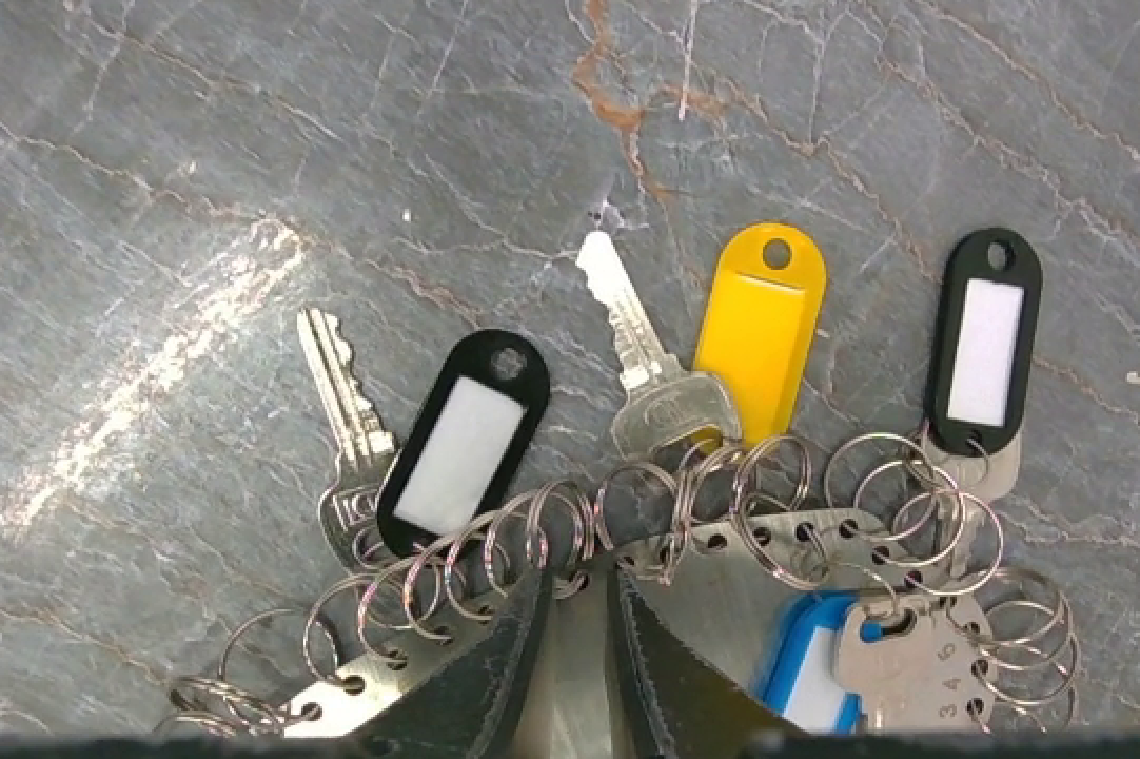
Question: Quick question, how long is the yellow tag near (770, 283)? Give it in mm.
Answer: 37 mm

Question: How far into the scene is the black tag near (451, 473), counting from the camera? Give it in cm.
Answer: 15.8 cm

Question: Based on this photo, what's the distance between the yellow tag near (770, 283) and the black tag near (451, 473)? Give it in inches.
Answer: 2.9 in

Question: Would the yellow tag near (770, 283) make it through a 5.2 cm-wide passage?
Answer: yes

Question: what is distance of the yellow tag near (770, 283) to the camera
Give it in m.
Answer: 0.164 m

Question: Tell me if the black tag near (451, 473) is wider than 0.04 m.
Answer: no

